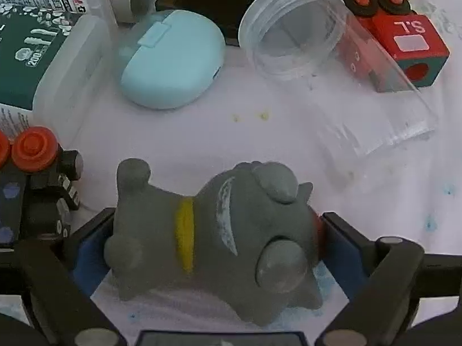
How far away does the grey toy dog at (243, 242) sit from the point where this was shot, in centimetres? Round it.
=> It's about 11 cm away.
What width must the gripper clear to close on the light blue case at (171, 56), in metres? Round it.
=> Around 0.05 m, I'd say.
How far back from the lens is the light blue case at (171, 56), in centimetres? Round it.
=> It's 19 cm away.
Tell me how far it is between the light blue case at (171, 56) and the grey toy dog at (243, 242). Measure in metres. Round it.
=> That's roughly 0.10 m.
